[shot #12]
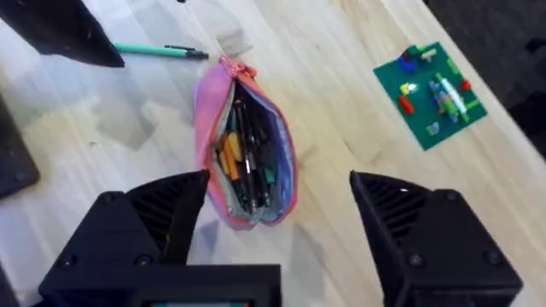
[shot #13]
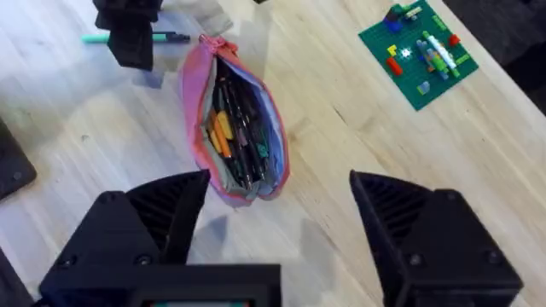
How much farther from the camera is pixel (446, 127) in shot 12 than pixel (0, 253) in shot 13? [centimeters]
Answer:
16.6 centimeters
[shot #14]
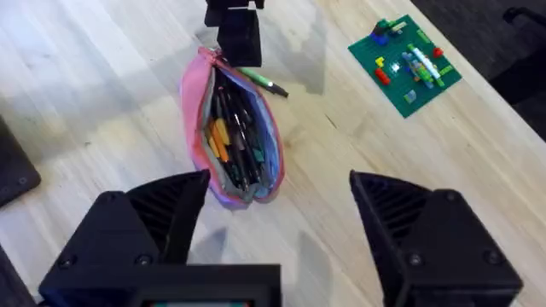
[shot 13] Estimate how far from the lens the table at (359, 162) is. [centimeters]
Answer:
46.3 centimeters
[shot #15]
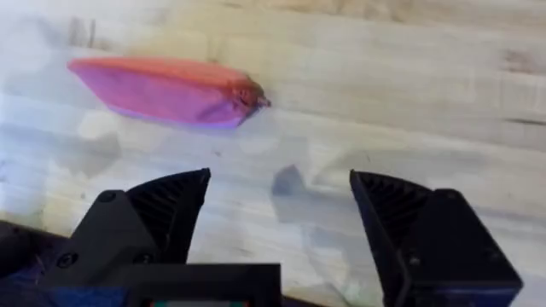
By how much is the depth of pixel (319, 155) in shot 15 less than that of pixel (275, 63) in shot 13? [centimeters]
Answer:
7.1 centimeters
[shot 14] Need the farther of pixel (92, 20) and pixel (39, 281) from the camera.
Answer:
pixel (92, 20)
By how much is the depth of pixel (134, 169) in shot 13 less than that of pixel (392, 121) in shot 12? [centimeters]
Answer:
10.2 centimeters
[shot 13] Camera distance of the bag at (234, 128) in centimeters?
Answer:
40.7 centimeters
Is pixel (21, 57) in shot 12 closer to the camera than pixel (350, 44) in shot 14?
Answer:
yes
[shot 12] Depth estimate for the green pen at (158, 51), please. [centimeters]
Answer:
44.8 centimeters
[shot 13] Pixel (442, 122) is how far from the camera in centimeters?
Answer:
50.6 centimeters
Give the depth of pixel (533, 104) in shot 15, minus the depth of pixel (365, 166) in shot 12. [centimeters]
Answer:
-10.3 centimeters
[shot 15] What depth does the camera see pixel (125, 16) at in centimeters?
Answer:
46.5 centimeters
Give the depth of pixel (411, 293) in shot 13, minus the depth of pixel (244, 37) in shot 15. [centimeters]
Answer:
-32.9 centimeters
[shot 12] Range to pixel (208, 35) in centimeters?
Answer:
48.1 centimeters
